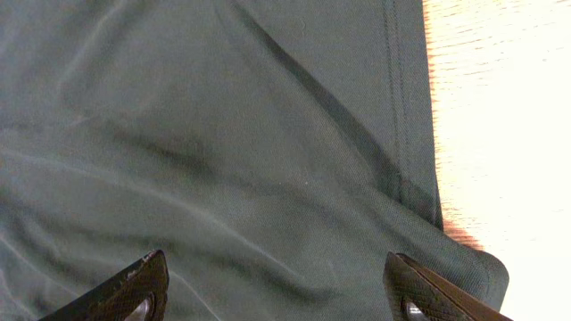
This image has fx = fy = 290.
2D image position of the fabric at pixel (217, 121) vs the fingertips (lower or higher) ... higher
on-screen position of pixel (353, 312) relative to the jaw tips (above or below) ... below
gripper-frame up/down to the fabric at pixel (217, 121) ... up by 1.3 centimetres
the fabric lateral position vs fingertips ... left by 4.5 centimetres
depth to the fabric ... 19.6 centimetres
